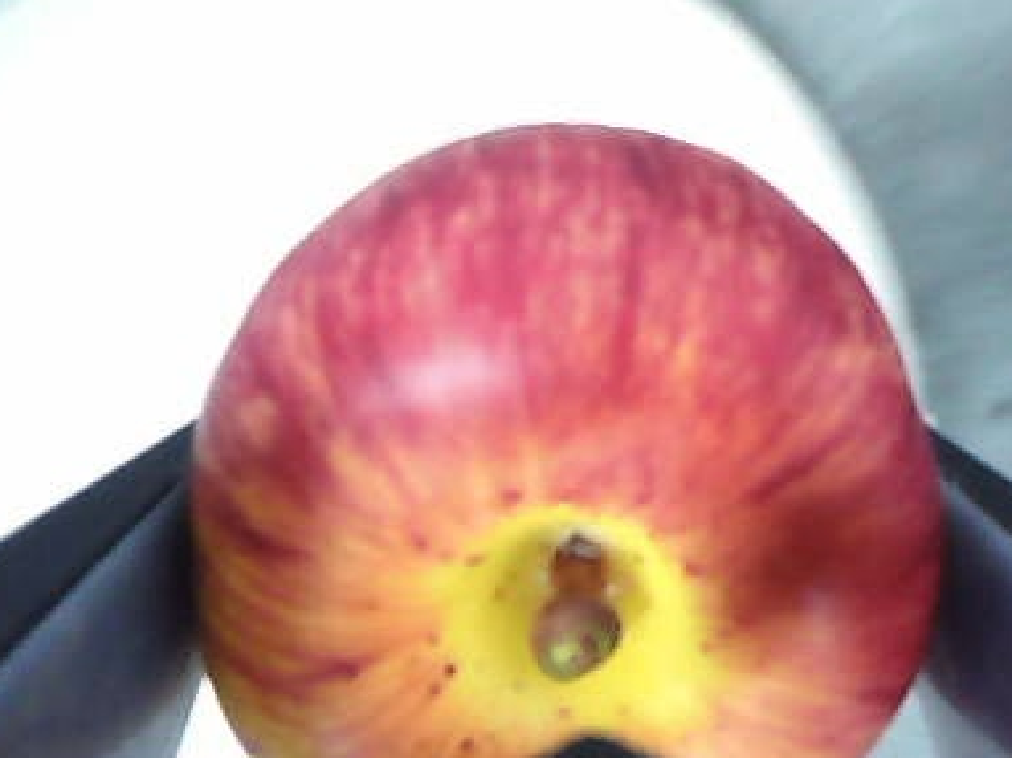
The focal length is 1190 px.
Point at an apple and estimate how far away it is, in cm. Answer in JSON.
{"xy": [568, 459], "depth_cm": 8.8}
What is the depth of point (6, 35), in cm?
22.9
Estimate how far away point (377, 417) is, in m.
0.088
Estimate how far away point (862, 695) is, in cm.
9.9
